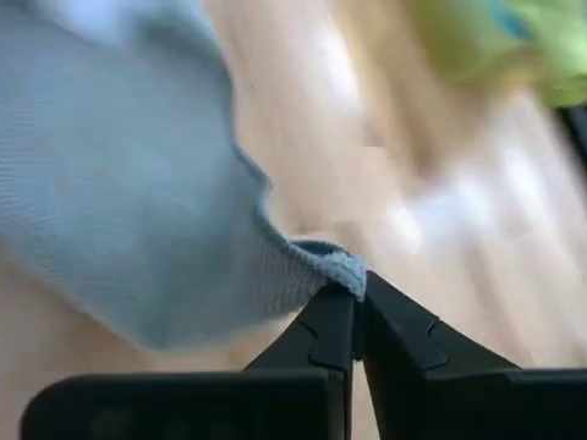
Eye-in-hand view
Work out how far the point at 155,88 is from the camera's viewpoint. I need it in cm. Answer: 19.3 cm
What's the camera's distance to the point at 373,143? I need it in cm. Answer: 27.0 cm
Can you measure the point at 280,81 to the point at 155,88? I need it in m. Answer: 0.084 m
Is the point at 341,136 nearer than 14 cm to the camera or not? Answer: no
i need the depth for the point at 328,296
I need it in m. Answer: 0.087 m
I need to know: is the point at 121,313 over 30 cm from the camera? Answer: no
